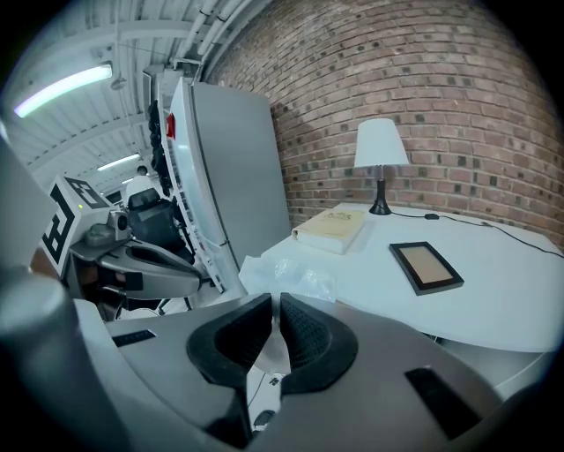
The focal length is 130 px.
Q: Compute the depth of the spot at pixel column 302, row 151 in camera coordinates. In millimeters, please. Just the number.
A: 769
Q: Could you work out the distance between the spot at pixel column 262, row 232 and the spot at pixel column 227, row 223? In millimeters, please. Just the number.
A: 238
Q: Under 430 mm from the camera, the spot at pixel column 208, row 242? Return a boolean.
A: false
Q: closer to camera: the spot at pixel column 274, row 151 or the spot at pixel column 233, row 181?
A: spot at pixel column 233, row 181
